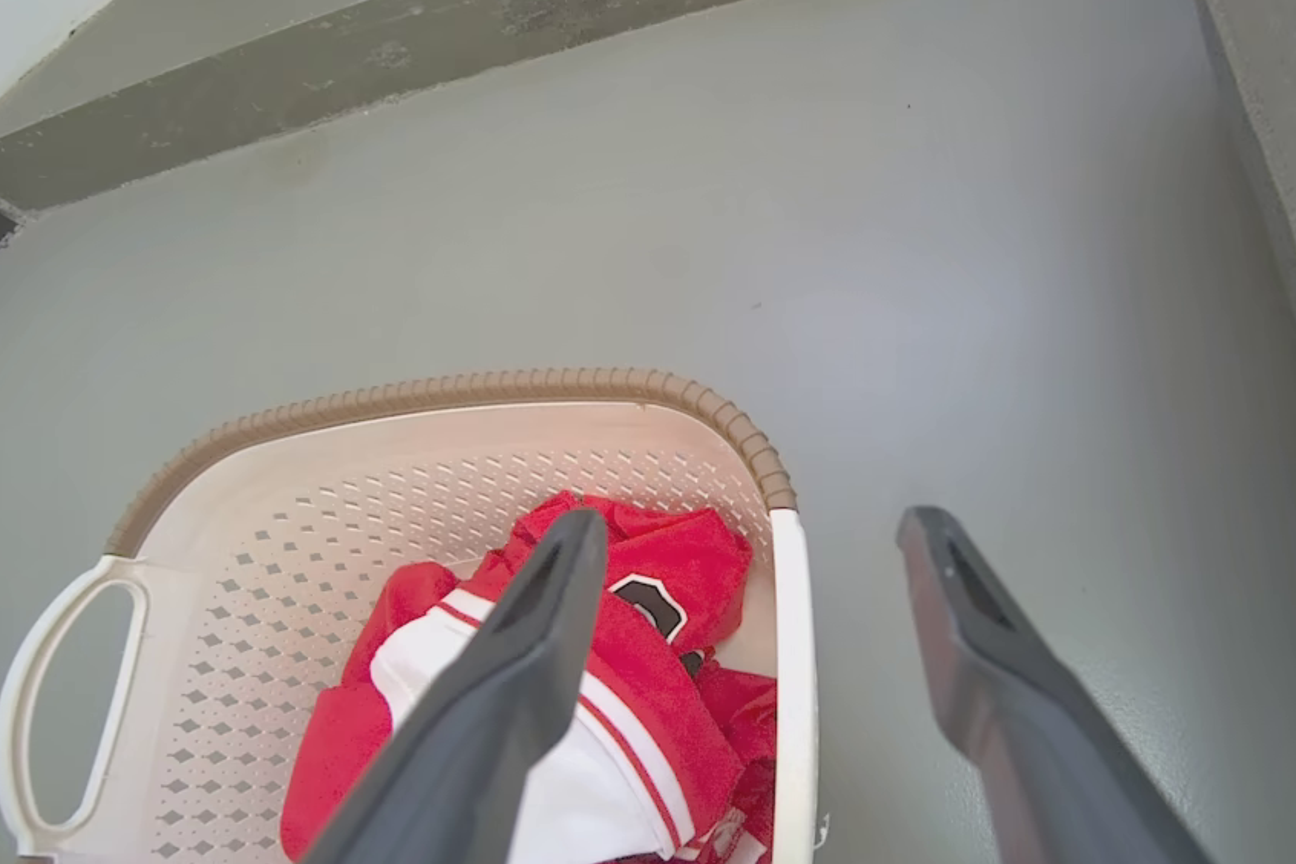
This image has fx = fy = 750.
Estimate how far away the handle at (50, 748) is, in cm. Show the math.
Actual size ≈ 10.6 cm
Opposite edges: (23, 853), (100, 558)
Size in pixels = sqrt((100 - 23)^2 + (853 - 558)^2) = 305 px
Distance = focal length * actual size / size in pixels = 750 * 10.6 / 305 = 26.1 cm
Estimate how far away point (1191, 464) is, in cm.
32.5
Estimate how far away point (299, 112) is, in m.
0.59
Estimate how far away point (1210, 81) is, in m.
0.39
